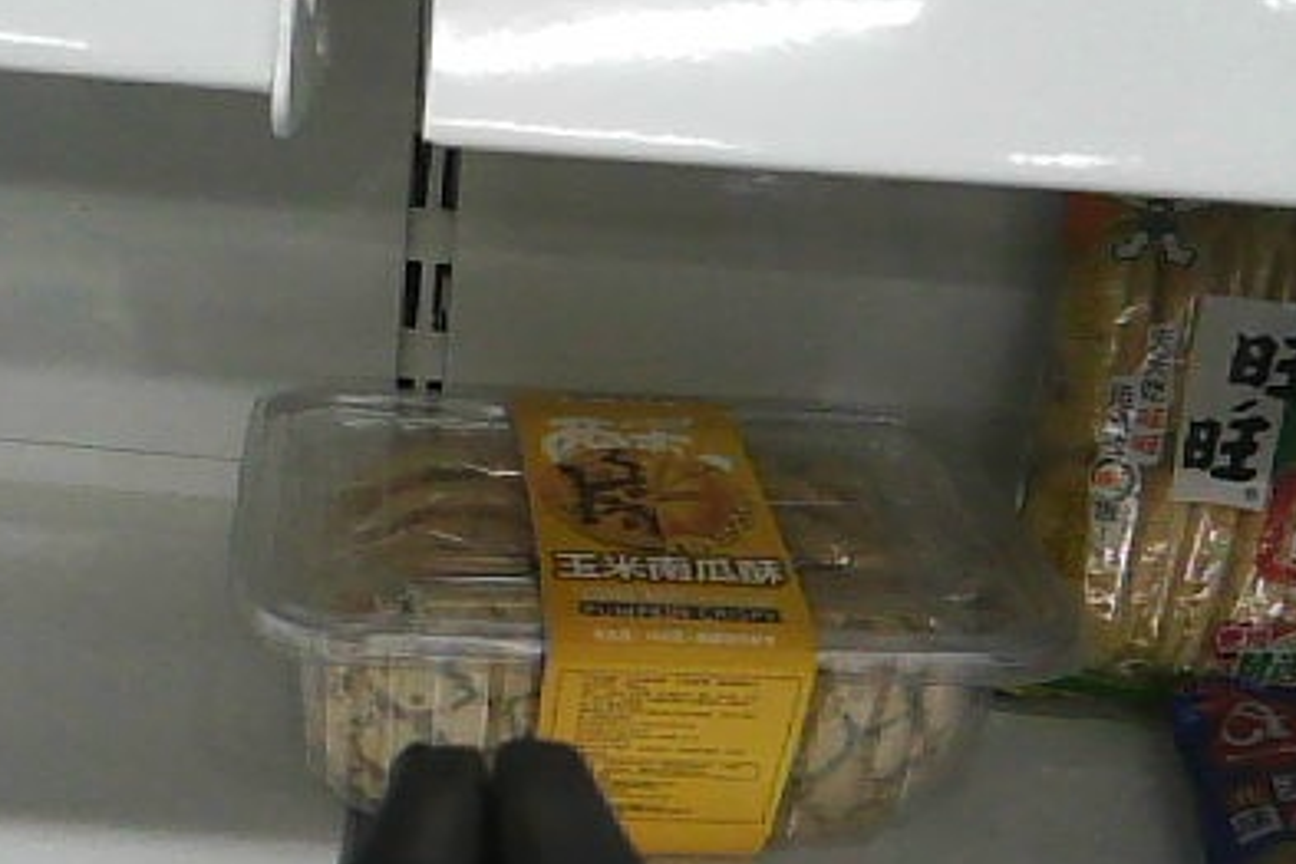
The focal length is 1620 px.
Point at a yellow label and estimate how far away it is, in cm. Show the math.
Location: (680, 638)
Endpoints: (547, 632), (810, 610)
Size in the image = sqrt((810 - 547)^2 + (632 - 610)^2) = 264 px
Physical size: about 7.4 cm
Depth = focal length * physical size / size in the image = 1620 * 7.4 / 264 = 45.4 cm
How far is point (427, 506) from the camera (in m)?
0.497
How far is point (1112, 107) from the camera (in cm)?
20.1
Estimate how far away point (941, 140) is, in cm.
20.1
